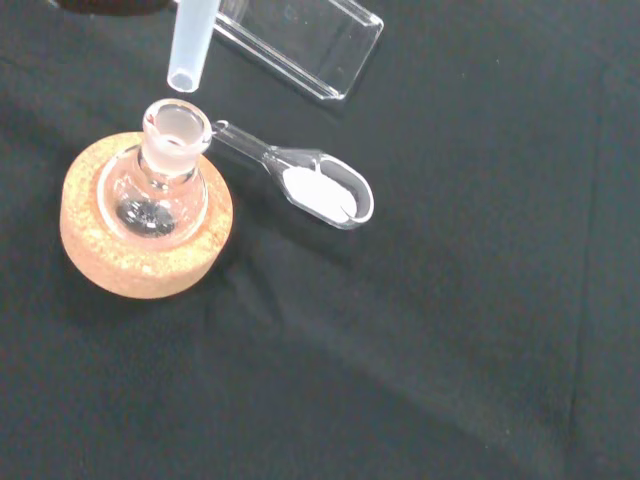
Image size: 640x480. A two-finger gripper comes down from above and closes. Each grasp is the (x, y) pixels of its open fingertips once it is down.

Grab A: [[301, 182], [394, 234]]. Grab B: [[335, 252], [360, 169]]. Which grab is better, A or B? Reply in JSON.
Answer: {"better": "B", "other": "finger_hits_object"}

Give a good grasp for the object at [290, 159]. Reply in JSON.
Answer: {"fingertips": [[260, 205], [309, 139]]}

